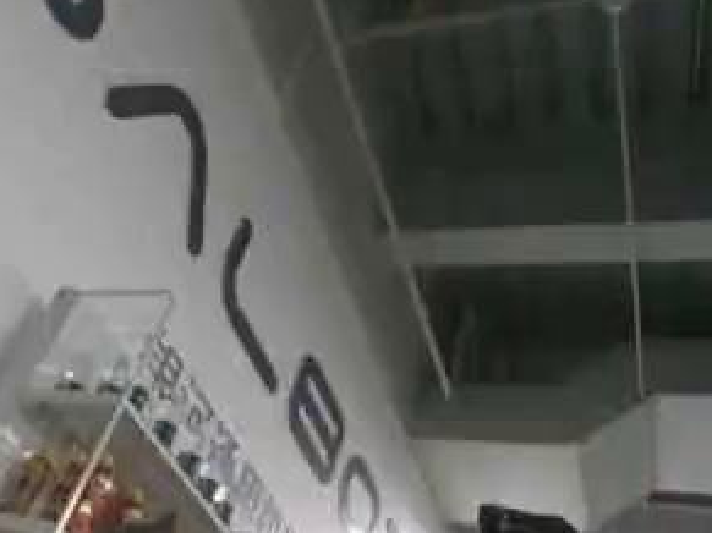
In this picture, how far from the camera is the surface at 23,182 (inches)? 78.5
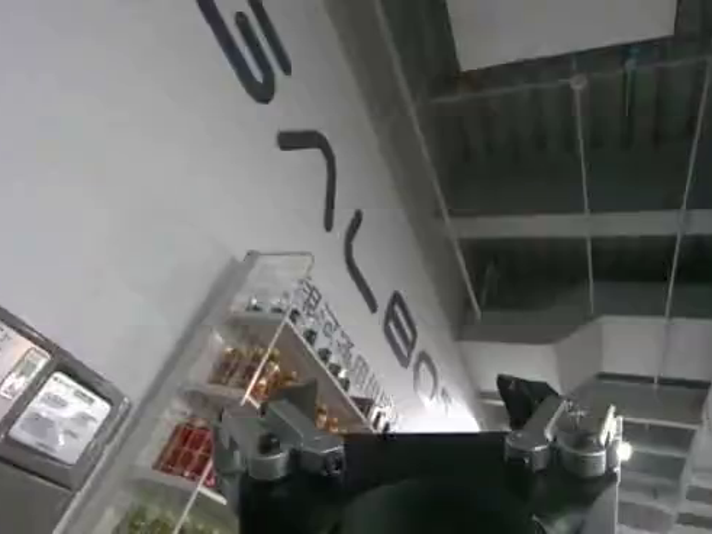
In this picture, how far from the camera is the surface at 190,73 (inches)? 75.0
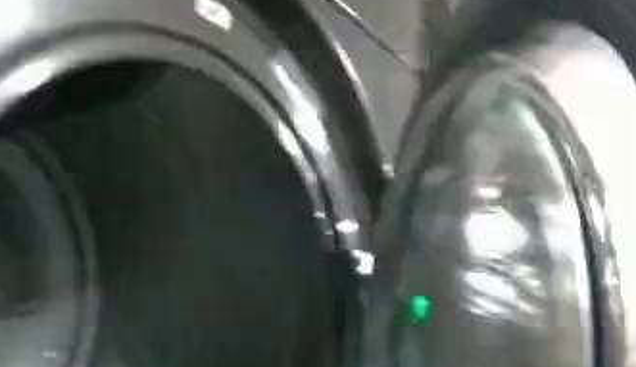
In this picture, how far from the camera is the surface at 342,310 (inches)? 25.1
